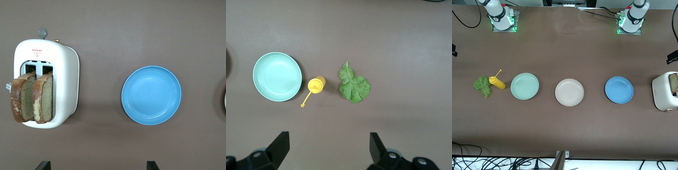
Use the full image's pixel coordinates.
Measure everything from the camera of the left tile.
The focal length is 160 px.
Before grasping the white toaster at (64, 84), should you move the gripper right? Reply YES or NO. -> NO
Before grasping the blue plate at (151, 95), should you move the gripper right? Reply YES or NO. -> YES
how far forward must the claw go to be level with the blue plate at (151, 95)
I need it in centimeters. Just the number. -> 40.0
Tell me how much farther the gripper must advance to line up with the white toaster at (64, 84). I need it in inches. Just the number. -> 9.8
